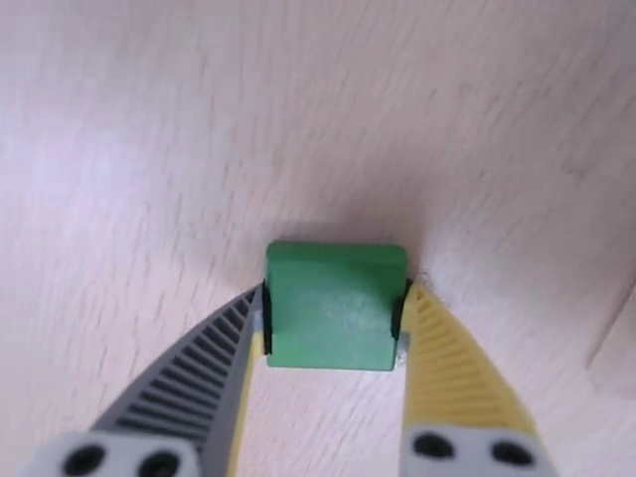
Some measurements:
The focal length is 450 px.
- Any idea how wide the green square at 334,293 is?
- I'd say 3.1 centimetres.
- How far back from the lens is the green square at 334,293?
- Somewhere near 11.5 centimetres.
